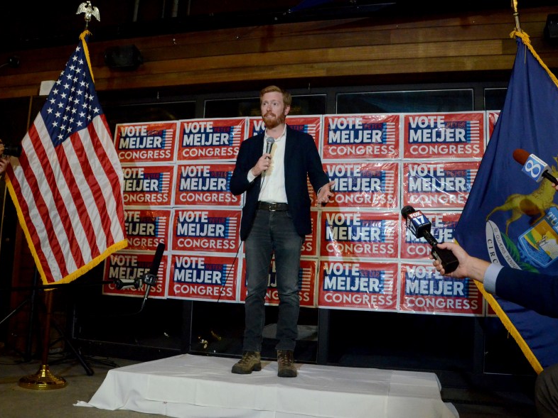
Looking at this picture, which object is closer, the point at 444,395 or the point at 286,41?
the point at 444,395

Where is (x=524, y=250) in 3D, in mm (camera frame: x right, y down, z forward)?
(1493, 255, 3007)

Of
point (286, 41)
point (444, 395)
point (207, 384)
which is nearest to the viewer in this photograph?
point (207, 384)

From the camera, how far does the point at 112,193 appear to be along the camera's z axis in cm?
388

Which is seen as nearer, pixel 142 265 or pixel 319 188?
pixel 319 188

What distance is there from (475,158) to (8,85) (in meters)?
4.57

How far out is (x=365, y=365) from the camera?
4.03 metres

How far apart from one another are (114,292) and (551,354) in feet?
11.3

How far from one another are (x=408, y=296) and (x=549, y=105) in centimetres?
164

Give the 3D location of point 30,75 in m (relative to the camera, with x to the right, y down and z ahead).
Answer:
(-2.52, -1.36, 5.01)

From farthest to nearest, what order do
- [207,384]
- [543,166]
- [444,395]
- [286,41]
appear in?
[286,41] → [444,395] → [207,384] → [543,166]

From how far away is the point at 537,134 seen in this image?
3122 mm

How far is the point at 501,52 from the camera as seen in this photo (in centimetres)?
386

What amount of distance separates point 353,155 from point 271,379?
6.30ft

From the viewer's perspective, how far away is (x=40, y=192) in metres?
3.88

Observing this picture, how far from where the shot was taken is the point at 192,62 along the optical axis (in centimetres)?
450

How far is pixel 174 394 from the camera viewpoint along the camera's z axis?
2.95 metres

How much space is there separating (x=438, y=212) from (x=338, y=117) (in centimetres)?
112

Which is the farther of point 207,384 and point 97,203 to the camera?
point 97,203

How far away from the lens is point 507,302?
9.76 ft

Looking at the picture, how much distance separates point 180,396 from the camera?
294cm

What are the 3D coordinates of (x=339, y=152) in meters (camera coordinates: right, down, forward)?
(0.50, -0.46, 4.07)

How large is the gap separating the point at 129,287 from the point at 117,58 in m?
2.11
